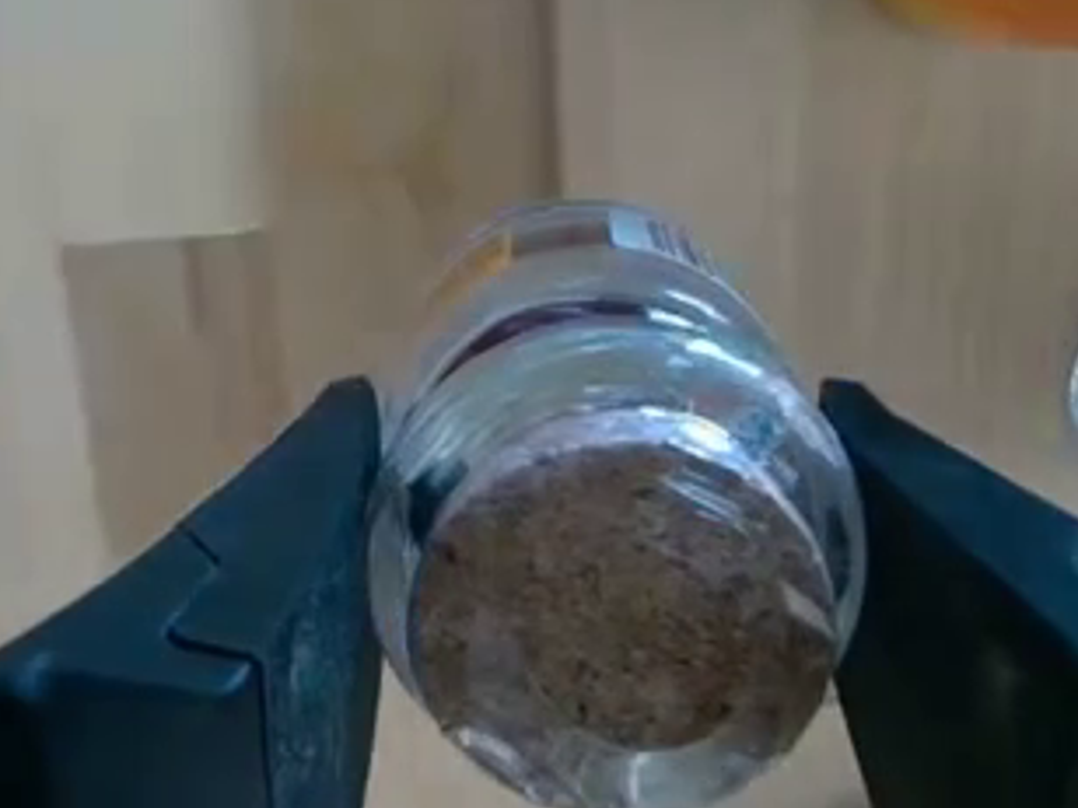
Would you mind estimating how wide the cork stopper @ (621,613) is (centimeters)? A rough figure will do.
Approx. 3 cm.
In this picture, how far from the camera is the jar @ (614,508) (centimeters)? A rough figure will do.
Approx. 8 cm.
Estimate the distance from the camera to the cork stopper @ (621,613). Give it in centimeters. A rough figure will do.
Approx. 8 cm.
